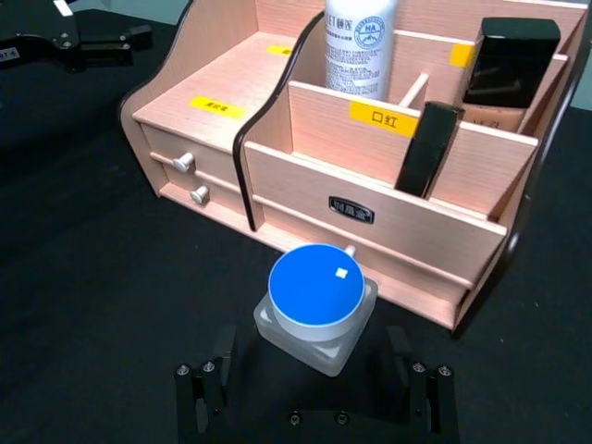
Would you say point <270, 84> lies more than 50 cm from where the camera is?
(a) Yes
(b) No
b
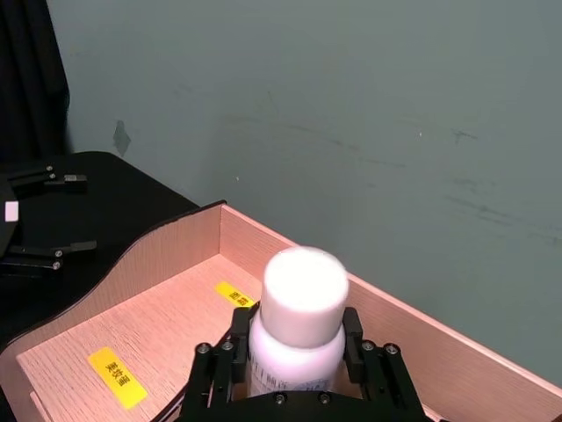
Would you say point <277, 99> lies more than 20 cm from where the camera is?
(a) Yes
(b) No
a
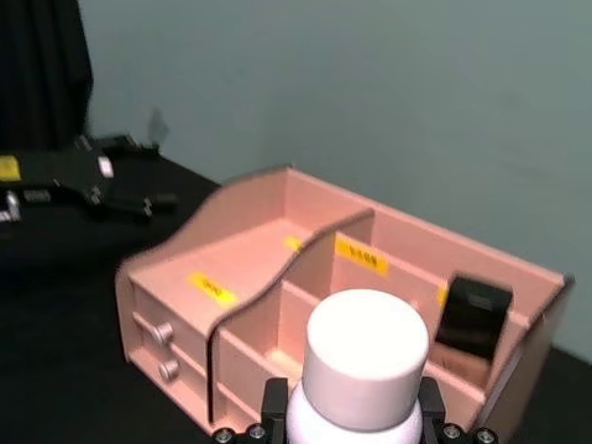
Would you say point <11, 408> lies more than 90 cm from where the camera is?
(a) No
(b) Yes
a
